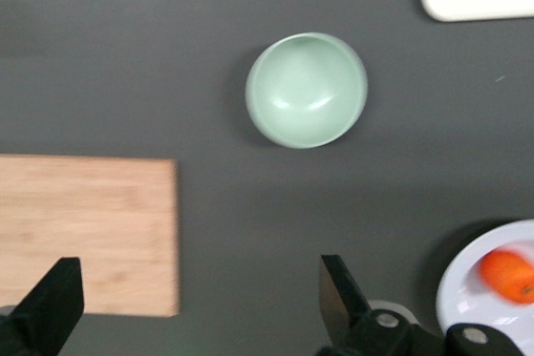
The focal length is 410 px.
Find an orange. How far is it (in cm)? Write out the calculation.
Position in the image: (510, 277)
Endpoints: (498, 294), (526, 258)
Apparent size = √((526 - 498)² + (294 - 258)²) = 46 px
Actual size ≈ 6.2 cm
Distance = focal length × actual size / apparent size = 410 × 6.2 / 46 = 55.3 cm
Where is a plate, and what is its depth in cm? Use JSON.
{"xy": [476, 307], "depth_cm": 57.2}
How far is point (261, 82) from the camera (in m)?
0.504
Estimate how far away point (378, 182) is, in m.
0.553
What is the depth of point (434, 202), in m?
0.555
